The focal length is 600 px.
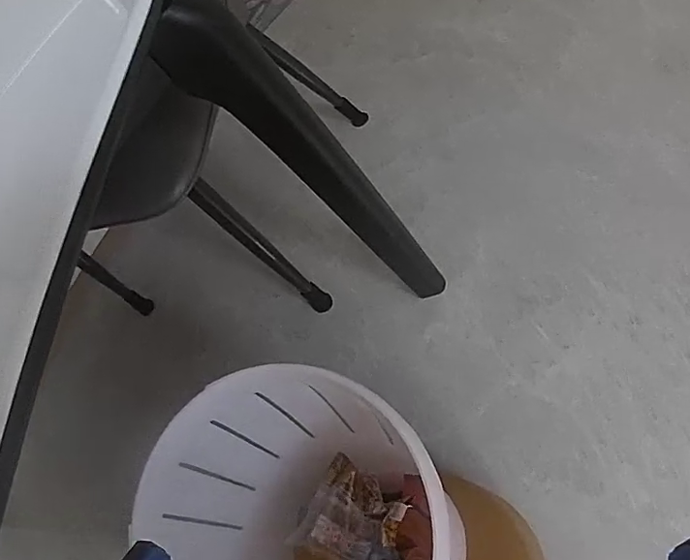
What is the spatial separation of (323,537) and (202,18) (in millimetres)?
486

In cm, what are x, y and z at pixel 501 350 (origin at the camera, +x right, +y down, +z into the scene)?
(24.2, 10.6, 89.7)

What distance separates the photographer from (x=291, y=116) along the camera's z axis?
0.591 metres

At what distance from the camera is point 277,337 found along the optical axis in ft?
3.485

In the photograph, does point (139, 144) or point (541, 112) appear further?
point (541, 112)

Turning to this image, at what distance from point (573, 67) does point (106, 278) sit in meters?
1.030

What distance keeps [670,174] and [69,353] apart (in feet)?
4.227

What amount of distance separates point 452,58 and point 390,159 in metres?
0.284

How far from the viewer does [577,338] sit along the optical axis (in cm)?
85.9

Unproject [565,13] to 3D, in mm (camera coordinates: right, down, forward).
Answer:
(456, -604, 1156)

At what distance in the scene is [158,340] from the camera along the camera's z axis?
117.1 centimetres

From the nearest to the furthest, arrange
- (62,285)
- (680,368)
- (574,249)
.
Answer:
(62,285)
(680,368)
(574,249)

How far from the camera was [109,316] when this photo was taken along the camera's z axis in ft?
4.129

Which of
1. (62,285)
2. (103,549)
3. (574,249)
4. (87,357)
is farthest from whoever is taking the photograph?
(87,357)

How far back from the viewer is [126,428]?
111.4cm

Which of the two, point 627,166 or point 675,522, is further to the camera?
point 627,166

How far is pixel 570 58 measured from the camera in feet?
3.591

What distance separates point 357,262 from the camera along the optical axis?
3.495 ft

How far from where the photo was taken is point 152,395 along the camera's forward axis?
1.120m

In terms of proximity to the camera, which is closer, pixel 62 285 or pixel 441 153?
pixel 62 285

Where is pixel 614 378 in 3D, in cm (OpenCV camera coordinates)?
(39.9, 13.8, 81.2)

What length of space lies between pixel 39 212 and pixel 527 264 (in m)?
0.816

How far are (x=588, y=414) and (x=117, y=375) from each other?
91.5 cm
